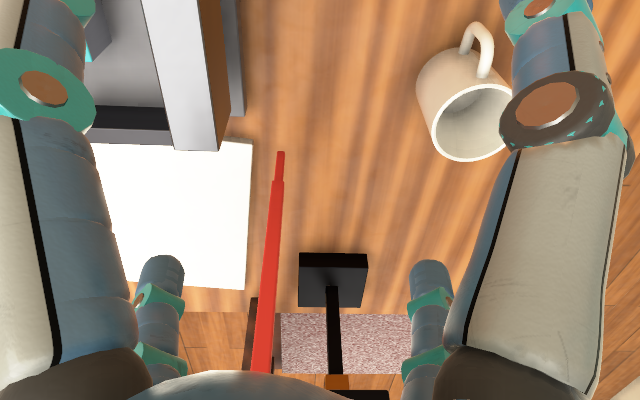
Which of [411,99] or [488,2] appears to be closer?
[488,2]

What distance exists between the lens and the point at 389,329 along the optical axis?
885mm

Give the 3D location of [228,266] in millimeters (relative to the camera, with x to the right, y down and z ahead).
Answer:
(-147, 107, 650)

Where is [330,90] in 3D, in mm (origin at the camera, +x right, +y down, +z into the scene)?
(12, -126, 466)

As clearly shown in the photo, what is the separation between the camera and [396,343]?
926 mm

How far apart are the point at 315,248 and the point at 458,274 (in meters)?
0.255

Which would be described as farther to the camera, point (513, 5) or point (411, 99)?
point (411, 99)

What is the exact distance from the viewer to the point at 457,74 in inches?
15.28

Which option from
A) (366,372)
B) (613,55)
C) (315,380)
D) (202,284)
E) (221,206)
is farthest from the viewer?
(315,380)

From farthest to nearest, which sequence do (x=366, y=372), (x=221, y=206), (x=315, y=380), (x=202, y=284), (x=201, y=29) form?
1. (x=315, y=380)
2. (x=366, y=372)
3. (x=202, y=284)
4. (x=221, y=206)
5. (x=201, y=29)

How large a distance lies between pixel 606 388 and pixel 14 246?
3.698 m

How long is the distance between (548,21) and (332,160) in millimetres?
461

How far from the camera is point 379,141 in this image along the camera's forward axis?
51.4cm

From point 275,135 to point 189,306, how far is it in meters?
0.410

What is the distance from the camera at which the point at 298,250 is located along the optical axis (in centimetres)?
64.8

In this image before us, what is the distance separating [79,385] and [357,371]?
1061 millimetres

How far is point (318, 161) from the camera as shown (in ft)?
1.747

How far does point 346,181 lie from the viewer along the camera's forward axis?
556mm

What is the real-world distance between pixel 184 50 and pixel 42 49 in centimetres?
25.8

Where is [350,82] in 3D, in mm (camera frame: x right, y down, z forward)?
(35, -133, 460)

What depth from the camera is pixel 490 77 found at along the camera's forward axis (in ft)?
1.226

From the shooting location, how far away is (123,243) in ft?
2.001

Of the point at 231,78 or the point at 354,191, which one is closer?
the point at 231,78
